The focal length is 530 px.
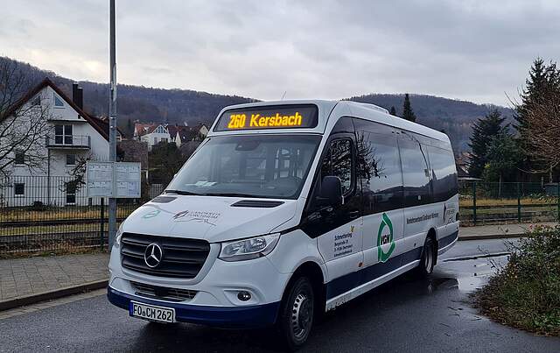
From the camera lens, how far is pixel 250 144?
21.1ft

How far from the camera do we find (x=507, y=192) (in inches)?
953

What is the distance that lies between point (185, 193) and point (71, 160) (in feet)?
170

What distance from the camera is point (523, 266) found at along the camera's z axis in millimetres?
8117

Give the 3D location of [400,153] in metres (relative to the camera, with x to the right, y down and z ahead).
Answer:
(1.95, -0.37, 8.59)

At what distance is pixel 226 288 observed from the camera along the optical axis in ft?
16.2

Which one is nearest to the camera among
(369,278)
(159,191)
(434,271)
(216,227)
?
(216,227)

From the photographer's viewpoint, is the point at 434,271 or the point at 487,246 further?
the point at 487,246

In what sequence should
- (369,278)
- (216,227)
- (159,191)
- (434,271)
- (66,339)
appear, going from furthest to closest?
(159,191)
(434,271)
(369,278)
(66,339)
(216,227)

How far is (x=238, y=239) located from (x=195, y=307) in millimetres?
763

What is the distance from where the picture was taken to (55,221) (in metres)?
13.0

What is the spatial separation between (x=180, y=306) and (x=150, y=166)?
49.2 metres

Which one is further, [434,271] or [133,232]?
[434,271]

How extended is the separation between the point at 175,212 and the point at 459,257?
32.0 feet

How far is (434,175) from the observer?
34.0ft

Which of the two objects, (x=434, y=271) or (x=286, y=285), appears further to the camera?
(x=434, y=271)

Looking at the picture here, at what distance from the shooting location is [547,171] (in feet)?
36.3

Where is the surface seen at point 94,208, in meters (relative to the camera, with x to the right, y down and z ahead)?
(-4.78, 0.81, 13.59)

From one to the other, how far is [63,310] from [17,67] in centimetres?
2853

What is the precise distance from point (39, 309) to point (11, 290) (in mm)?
1050

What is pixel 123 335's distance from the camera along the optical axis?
607 cm

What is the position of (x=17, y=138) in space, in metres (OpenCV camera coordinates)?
(-15.24, -2.18, 30.66)

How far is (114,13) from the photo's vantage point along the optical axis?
12.0 metres
